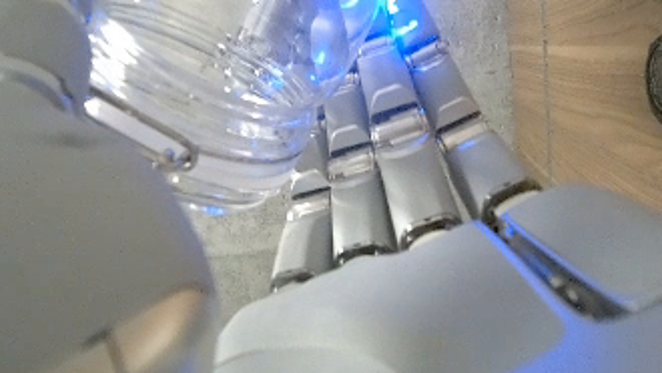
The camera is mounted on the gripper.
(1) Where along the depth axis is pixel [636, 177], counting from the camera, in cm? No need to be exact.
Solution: Pixel [636, 177] sits about 39 centimeters away.
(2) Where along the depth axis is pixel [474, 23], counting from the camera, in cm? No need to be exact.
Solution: Pixel [474, 23] sits about 82 centimeters away.
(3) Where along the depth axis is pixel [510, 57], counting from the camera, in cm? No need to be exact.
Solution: Pixel [510, 57] sits about 83 centimeters away.
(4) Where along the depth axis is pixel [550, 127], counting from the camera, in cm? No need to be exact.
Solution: Pixel [550, 127] sits about 63 centimeters away.
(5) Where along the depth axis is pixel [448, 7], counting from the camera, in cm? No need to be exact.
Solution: Pixel [448, 7] sits about 82 centimeters away.
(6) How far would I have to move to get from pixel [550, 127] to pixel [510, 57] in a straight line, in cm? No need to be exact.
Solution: Roughly 25 centimeters.
